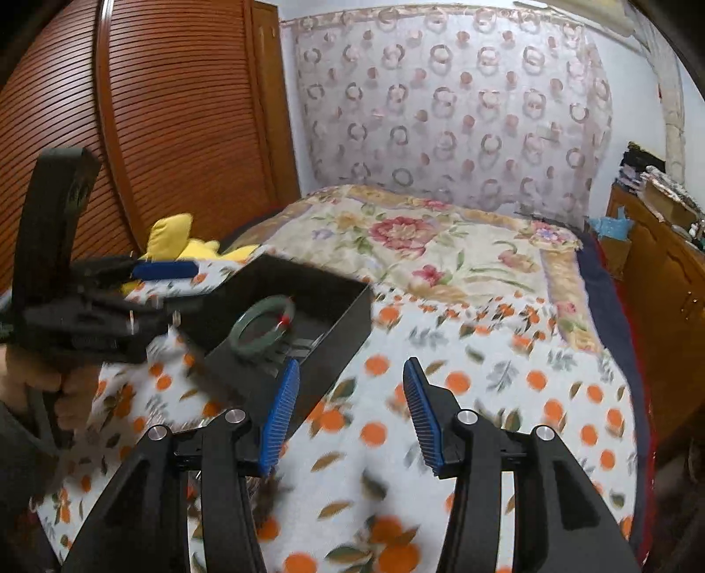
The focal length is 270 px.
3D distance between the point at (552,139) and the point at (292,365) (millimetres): 2018
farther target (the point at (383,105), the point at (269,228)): point at (383,105)
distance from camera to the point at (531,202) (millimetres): 1521
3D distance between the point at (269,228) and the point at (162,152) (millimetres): 522
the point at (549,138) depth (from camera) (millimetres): 1188
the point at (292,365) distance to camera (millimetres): 112
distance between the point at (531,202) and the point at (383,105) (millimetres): 1250
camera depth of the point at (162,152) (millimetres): 654
